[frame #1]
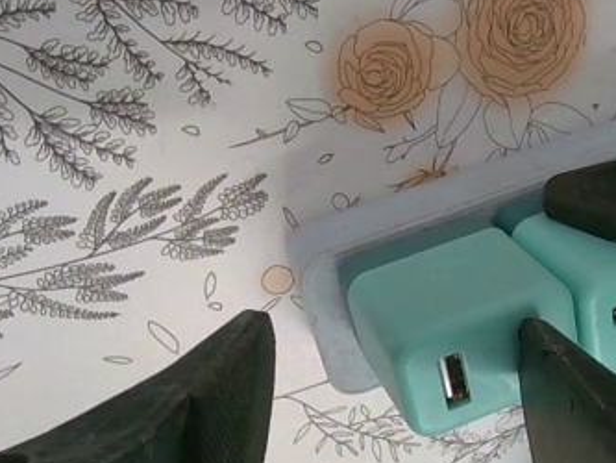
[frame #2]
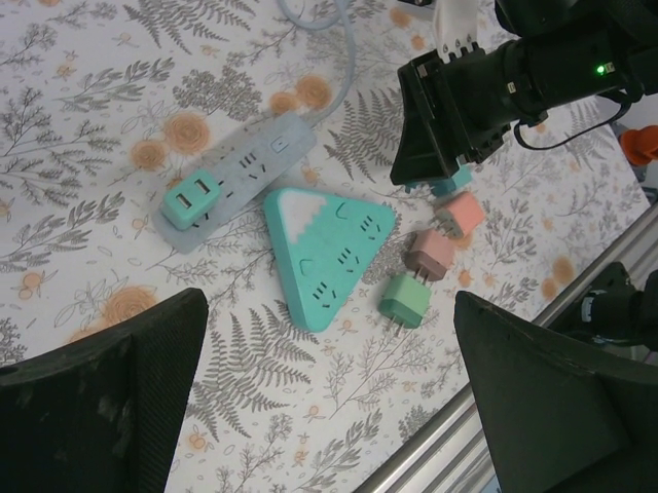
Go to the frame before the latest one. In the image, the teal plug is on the right.
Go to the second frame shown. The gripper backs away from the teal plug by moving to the right.
